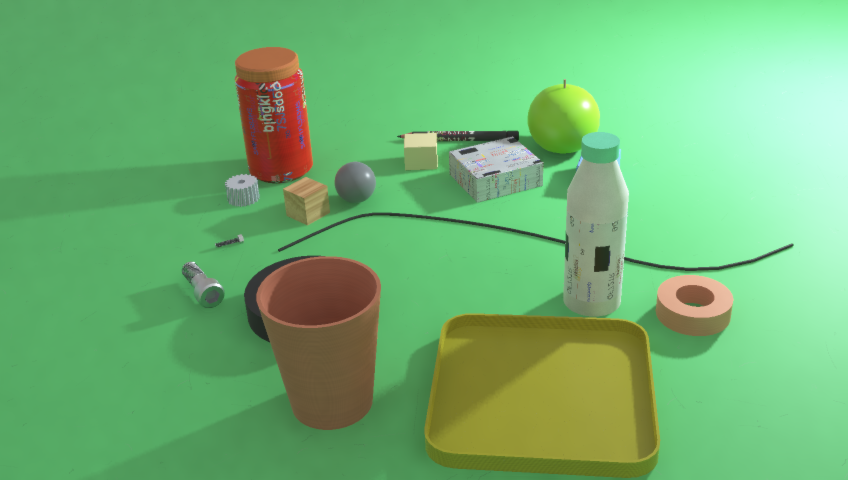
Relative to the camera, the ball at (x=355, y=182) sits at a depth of 39.9 in.
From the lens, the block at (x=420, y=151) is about 42.7 in away.
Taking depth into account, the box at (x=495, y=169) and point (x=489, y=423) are 13.9 in apart.
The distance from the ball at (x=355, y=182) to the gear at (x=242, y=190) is 4.7 in.
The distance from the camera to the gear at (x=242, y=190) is 40.7 in.
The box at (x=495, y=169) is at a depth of 40.5 in.
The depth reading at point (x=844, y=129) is 44.7 in.
